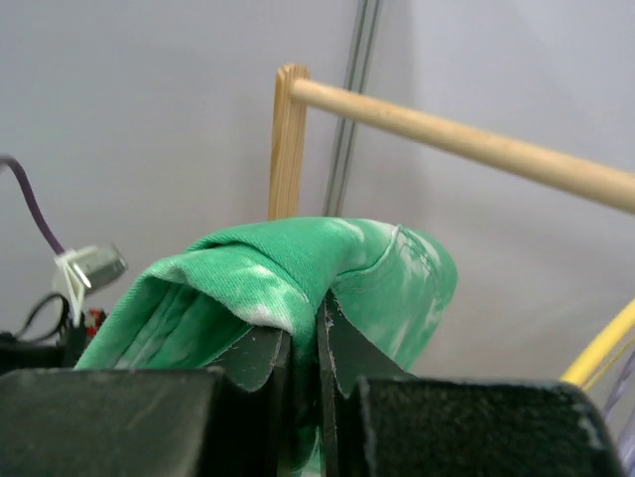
**In this picture, how far from the camera is the cloth at (298, 253)? Tell me briefly.**
Estimated at 119 millimeters.

**How far is pixel (356, 257) to the cloth at (298, 253)? Tell me briefly.**
That's roughly 39 millimeters.

**delta depth pixel (508, 361) vs pixel (112, 203)? Tell me briefly.**
Roughly 91 millimeters farther from the camera.

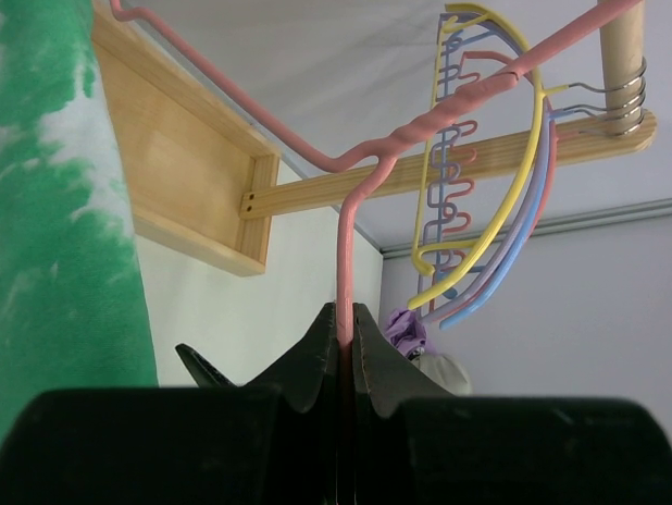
**In this picture, how far from the camera is pixel (145, 209)? Tell me briefly.**
Estimated at 525 millimeters.

**How far is pixel (225, 39) to pixel (235, 181)? Tell me briefly.**
That's roughly 220 millimeters.

**delta depth pixel (372, 283) vs pixel (225, 39)? Tell me briefly.**
Roughly 465 millimeters farther from the camera.

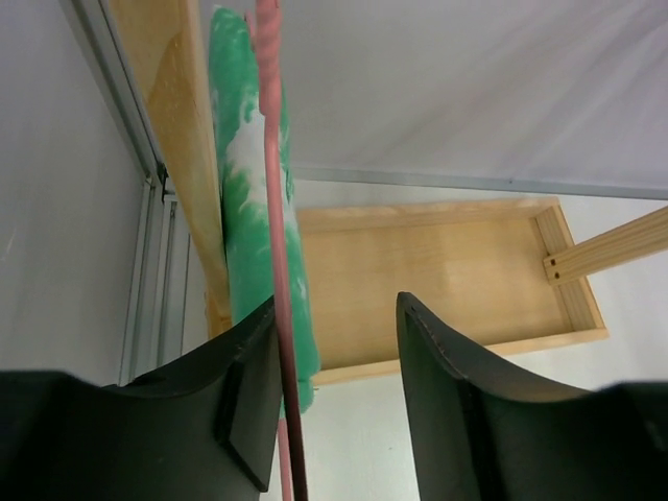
**In this picture, how far from the camera is pixel (327, 300)? Tell me briefly.**
Estimated at 586 millimeters.

**How far is pixel (402, 450) to pixel (396, 268)? Tell me briefly.**
That's roughly 252 millimeters.

**delta depth pixel (396, 268) vs pixel (314, 425)? Tell me briefly.**
Roughly 99 millimeters farther from the camera.

